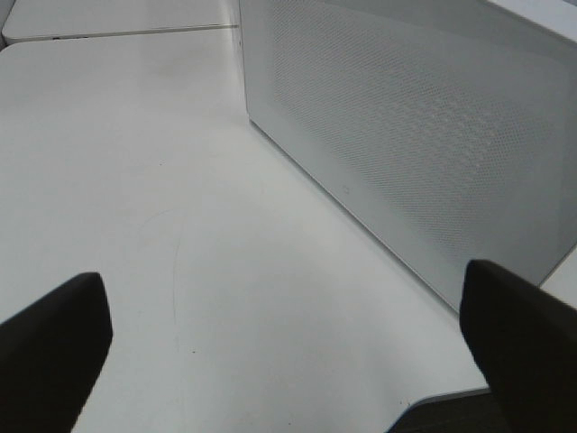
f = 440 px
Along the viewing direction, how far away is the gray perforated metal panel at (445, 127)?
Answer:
29 centimetres
